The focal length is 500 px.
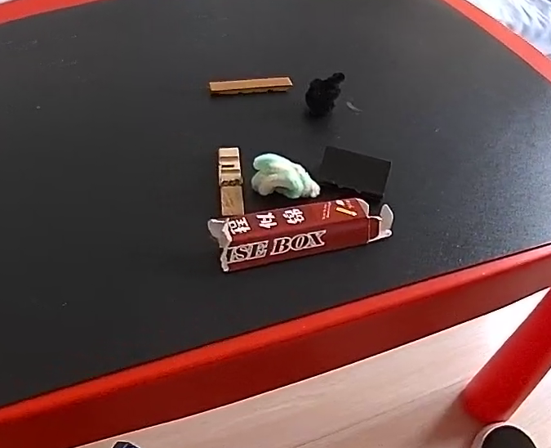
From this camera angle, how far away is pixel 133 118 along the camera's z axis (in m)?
0.33

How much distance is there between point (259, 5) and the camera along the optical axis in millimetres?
491

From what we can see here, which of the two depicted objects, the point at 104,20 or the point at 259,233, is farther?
the point at 104,20

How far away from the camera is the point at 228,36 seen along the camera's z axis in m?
0.43

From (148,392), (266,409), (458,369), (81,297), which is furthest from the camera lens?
(458,369)

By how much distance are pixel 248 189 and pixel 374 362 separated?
0.54 meters

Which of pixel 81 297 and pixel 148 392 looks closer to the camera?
pixel 148 392

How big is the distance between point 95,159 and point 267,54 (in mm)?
180

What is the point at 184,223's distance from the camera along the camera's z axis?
10.40 inches

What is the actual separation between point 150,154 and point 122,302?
111 millimetres

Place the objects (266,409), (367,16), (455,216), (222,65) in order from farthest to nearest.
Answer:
1. (266,409)
2. (367,16)
3. (222,65)
4. (455,216)

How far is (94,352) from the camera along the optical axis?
0.21 m

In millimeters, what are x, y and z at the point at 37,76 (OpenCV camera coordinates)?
(-197, -127, 370)

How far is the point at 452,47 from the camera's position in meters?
0.47

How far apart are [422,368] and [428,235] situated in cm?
53.1

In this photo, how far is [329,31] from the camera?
0.46 m

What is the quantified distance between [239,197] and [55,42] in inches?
11.06

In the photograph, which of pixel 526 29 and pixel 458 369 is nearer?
pixel 458 369

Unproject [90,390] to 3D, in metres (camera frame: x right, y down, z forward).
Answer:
(-0.080, 0.066, 0.194)

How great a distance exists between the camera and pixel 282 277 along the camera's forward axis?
0.798 ft

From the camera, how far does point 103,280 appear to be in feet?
0.77

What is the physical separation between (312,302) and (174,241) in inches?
3.05

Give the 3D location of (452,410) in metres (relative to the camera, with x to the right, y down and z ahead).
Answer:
(0.265, 0.278, 0.685)
